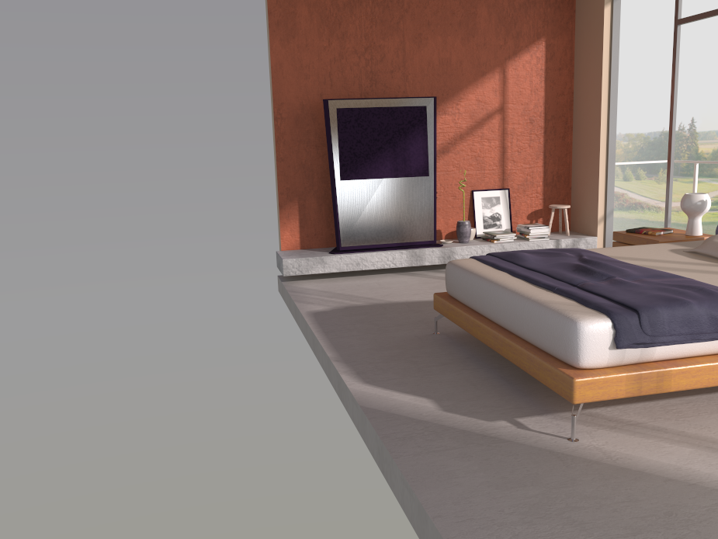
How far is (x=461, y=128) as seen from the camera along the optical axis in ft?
25.5

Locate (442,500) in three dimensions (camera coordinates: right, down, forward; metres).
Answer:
(0.33, 0.92, 2.74)

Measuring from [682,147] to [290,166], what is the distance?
744 inches

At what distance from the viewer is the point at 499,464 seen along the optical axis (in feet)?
9.93

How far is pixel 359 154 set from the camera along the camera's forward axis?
7136 millimetres

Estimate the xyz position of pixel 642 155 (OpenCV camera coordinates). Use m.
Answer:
(9.40, -3.77, 22.94)

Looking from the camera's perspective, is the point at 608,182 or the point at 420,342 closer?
the point at 420,342

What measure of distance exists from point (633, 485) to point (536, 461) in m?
0.41

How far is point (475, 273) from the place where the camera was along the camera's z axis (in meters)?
4.43

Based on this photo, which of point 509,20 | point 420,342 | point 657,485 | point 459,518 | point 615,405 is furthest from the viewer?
point 509,20

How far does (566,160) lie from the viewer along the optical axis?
8139 millimetres

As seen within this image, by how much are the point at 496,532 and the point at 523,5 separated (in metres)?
6.63

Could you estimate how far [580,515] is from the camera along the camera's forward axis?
2.60 metres

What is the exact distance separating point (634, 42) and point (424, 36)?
1773 cm

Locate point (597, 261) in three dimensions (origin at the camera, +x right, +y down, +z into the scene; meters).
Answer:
(1.48, -0.05, 4.29)

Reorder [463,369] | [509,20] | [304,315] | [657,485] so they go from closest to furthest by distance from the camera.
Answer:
[657,485], [463,369], [304,315], [509,20]

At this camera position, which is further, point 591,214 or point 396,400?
point 591,214

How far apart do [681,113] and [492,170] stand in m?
17.2

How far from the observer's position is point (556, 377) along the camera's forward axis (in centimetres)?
333

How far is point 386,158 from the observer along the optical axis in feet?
23.6

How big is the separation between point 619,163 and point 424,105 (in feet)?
7.59

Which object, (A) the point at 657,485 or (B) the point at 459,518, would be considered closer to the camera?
(B) the point at 459,518

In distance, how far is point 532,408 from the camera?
3.63m
